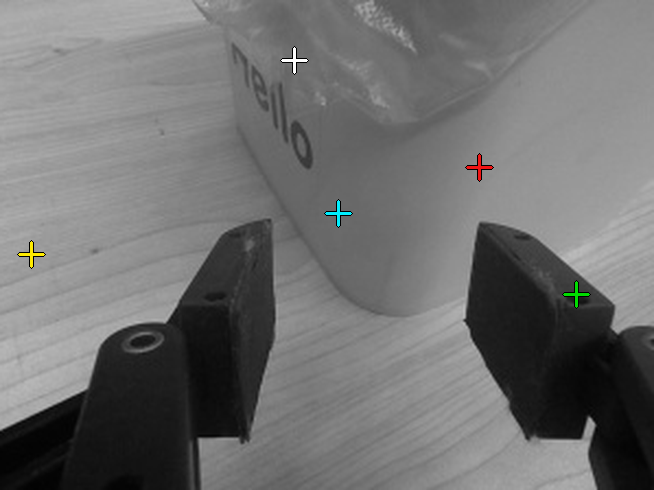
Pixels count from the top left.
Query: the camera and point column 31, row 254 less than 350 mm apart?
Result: yep
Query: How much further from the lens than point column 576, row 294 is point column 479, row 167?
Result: 34 mm
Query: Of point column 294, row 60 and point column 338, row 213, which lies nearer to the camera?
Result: point column 294, row 60
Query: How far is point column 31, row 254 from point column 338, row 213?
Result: 115 mm
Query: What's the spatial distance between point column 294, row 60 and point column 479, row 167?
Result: 48 mm
